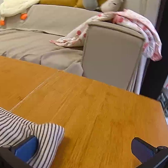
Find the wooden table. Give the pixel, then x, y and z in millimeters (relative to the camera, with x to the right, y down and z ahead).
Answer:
[101, 112], at (31, 50, 242)

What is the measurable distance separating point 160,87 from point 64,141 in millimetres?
1188

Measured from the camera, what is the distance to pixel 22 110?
0.688ft

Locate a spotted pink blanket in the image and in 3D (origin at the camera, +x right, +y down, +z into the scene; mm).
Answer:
[135,24], at (250, -300, 630)

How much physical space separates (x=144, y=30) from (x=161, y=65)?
540 millimetres

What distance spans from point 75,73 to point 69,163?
0.50 m

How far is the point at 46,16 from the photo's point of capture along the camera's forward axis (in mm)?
1194

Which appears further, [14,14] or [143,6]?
[14,14]

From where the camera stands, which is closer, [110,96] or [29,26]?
[110,96]

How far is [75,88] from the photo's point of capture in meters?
0.30

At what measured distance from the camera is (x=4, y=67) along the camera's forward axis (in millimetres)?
331

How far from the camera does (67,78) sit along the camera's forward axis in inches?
13.03

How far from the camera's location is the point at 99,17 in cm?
69.4

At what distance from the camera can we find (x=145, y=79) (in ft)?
3.68

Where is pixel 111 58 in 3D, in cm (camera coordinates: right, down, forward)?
(11.5, -10.7, 59.1)

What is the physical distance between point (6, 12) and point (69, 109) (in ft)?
4.82

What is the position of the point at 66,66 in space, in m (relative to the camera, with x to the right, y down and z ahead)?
(-0.079, -0.079, 0.640)

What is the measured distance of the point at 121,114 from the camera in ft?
0.82

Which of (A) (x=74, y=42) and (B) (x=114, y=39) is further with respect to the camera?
(A) (x=74, y=42)
